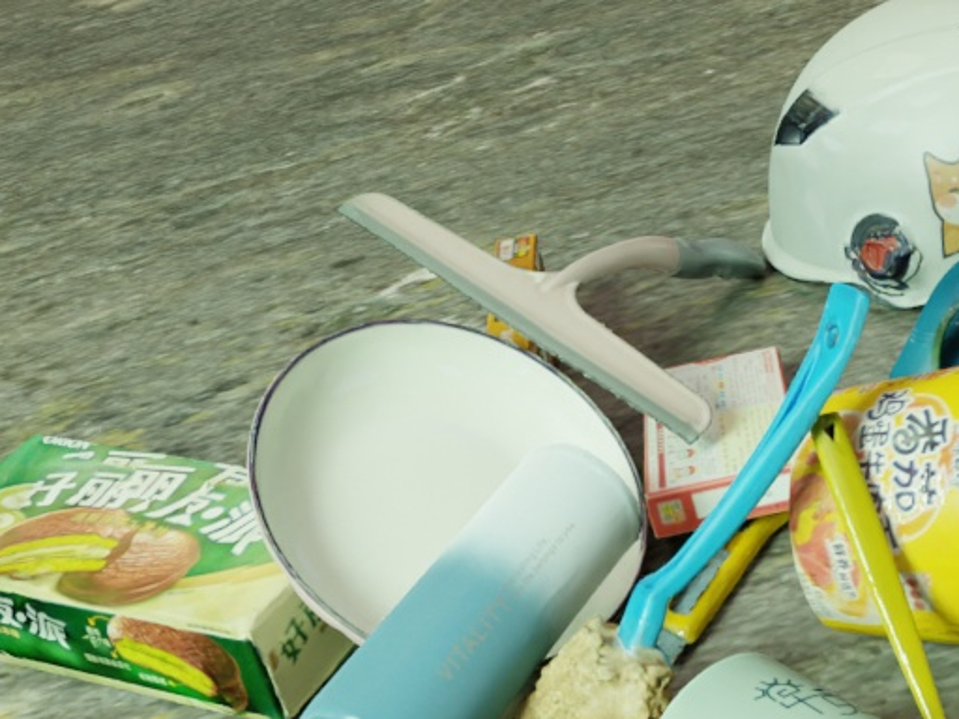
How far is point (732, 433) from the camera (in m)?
0.870
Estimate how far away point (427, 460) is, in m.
0.790
